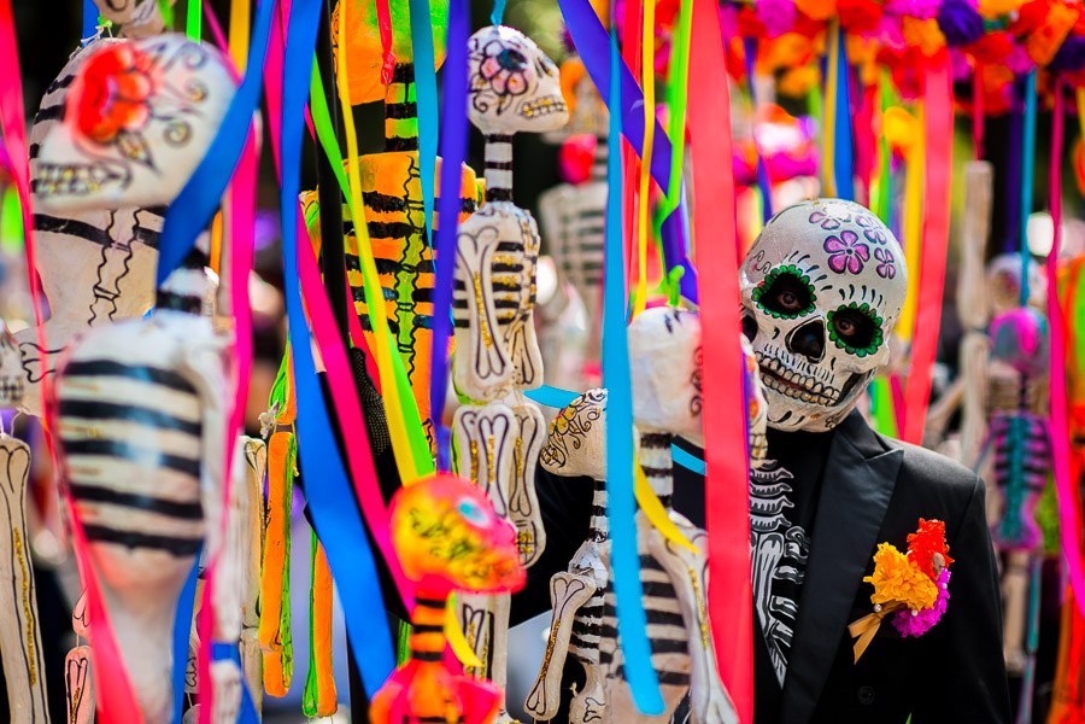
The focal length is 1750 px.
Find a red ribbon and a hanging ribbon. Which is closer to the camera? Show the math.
Red ribbon: at (931, 241), depth: about 219.2 cm
Hanging ribbon: at (625, 426), depth: about 140.9 cm
Compare the depths: 140.9 < 219.2
Closer: hanging ribbon
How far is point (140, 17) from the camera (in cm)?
139.7
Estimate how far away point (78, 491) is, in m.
1.295
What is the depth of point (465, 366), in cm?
142.2
